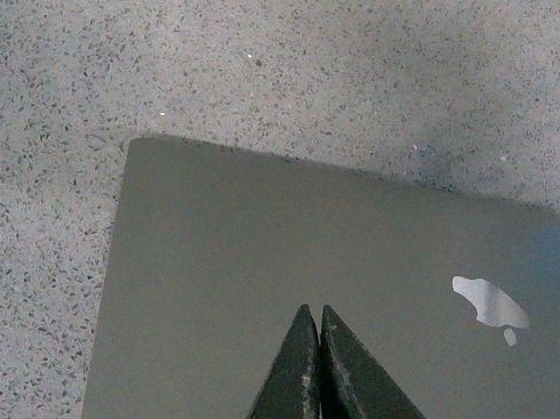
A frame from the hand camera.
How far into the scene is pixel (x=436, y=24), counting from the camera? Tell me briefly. Roughly 323 mm.
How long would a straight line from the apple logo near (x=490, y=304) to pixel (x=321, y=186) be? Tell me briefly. Looks like 130 mm.
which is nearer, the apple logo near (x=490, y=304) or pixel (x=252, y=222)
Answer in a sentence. Pixel (x=252, y=222) is in front.
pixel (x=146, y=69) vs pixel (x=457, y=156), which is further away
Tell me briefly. Pixel (x=457, y=156), I'd say.
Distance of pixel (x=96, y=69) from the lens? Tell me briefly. Roughly 230 mm from the viewpoint.
